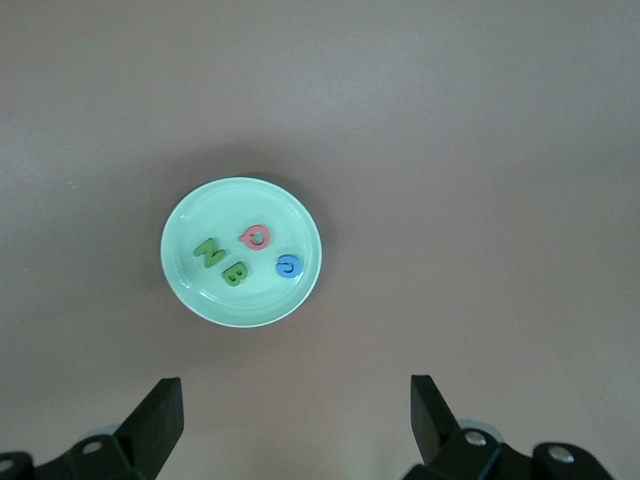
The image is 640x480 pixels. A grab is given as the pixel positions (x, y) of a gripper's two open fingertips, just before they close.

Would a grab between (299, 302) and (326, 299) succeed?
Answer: No

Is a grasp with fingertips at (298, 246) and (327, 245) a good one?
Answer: Yes

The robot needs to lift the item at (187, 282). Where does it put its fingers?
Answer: [[273, 253], [325, 257]]

